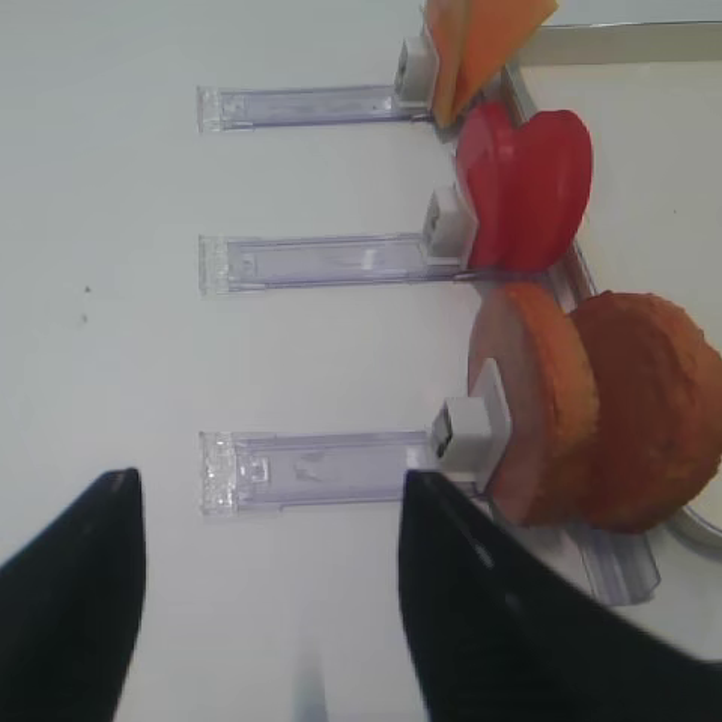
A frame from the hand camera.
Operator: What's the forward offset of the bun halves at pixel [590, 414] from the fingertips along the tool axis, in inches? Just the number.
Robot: 4.7
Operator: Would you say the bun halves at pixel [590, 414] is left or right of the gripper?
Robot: right
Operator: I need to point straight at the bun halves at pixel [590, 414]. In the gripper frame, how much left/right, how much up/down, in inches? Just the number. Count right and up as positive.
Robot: 4.3, -1.9
